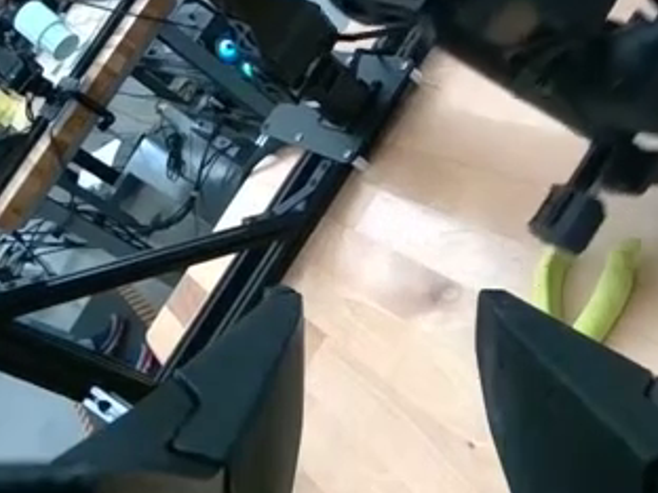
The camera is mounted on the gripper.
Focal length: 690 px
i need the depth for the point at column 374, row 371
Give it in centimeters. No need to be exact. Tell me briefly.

The camera is separated from the point at column 374, row 371 by 54 cm.

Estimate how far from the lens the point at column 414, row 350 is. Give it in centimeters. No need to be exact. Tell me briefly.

The point at column 414, row 350 is at a depth of 52 cm.

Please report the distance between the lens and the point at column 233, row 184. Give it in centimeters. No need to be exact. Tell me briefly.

The point at column 233, row 184 is at a depth of 226 cm.

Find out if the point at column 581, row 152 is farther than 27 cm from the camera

Yes.

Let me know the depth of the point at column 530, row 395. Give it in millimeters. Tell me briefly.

The point at column 530, row 395 appears at a camera distance of 85 mm.

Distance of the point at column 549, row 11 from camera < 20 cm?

No.

